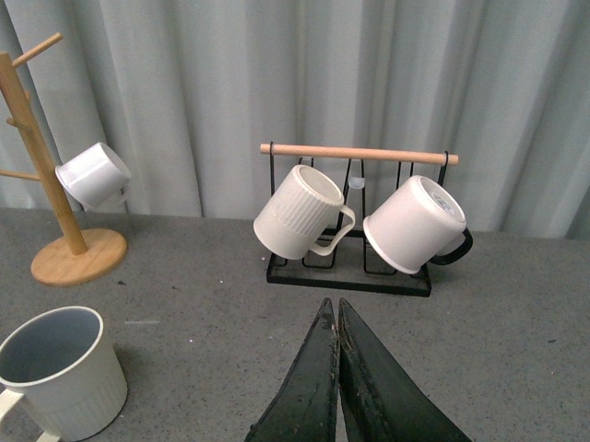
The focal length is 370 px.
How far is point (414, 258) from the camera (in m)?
0.43
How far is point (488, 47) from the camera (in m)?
0.51
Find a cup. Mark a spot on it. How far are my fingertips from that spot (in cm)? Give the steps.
Where the fingertips would meet: pixel (324, 307), depth ≈ 10.0 cm
Cup: pixel (308, 200), depth ≈ 42.3 cm
Ahead = object depth - fingertip depth = 42.3 - 10.0 = 32.3 cm
Right of the fingertips ≈ 0.7 cm
Down from the fingertips ≈ -5.1 cm
Distance = √(ahead² + right² + down²) = √(32.3² + 0.7² + (-5.1)²) = 32.7 cm
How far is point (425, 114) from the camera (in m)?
0.55
